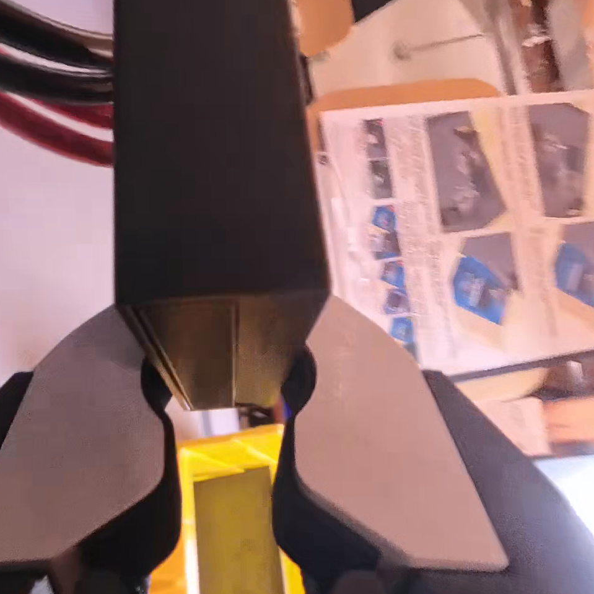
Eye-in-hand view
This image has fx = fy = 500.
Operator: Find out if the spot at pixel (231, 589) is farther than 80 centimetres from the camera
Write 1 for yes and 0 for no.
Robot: 0
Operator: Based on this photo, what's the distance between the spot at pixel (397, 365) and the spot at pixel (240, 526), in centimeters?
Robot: 31.6 centimetres
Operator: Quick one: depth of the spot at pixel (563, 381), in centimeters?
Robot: 438.7 centimetres
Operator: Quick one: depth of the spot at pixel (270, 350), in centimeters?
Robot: 7.6 centimetres
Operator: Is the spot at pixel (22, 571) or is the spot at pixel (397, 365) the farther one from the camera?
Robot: The spot at pixel (397, 365)
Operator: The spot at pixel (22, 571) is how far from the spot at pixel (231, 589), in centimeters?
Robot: 34.3 centimetres
